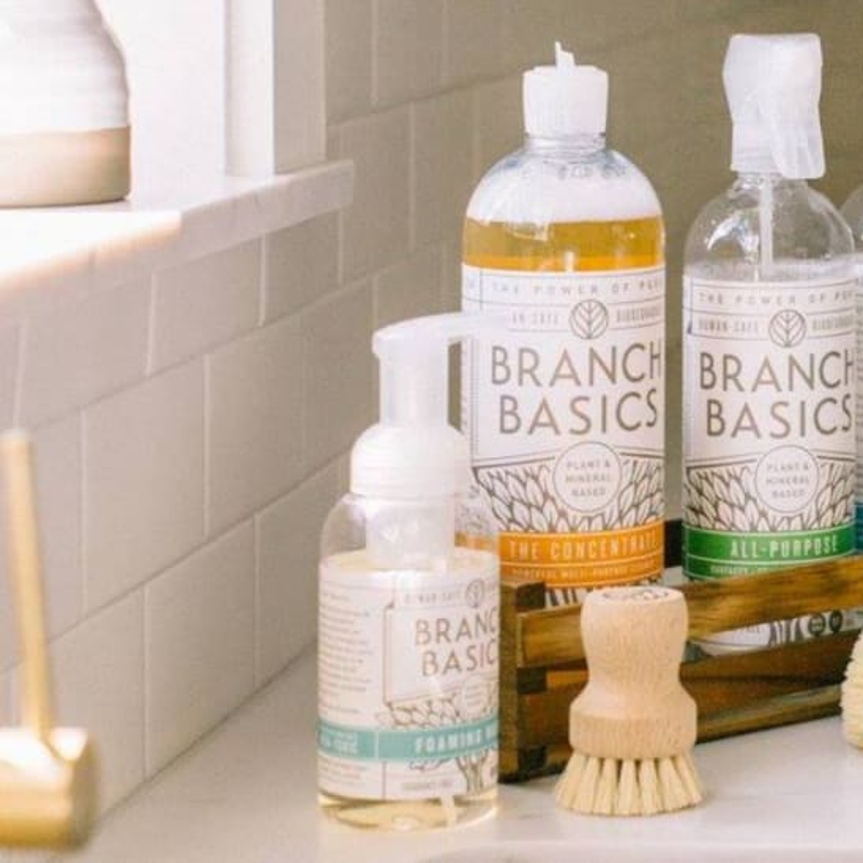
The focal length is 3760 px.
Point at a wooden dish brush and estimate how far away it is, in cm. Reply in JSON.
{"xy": [631, 709], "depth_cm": 146.3}
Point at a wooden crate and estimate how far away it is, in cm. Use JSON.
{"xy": [713, 612], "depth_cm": 156.5}
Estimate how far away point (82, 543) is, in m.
1.45
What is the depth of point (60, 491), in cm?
142.3
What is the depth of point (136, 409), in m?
1.50
